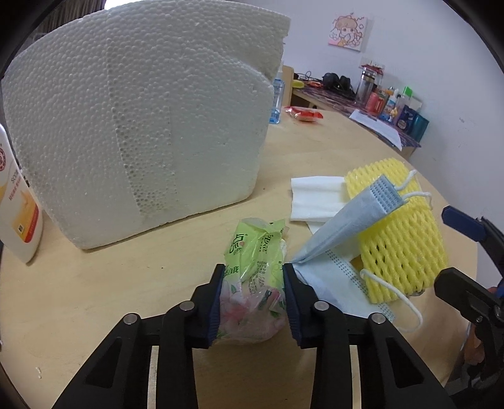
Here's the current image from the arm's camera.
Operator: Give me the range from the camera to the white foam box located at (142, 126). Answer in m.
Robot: 0.079
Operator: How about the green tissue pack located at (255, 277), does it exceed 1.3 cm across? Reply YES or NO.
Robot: YES
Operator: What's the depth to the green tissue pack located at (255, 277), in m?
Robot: 0.096
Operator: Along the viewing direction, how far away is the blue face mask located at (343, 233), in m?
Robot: 0.106
